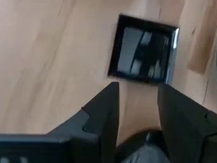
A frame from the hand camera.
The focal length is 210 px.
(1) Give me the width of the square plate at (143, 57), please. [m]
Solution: 0.065 m
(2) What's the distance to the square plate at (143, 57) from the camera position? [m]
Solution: 0.212 m
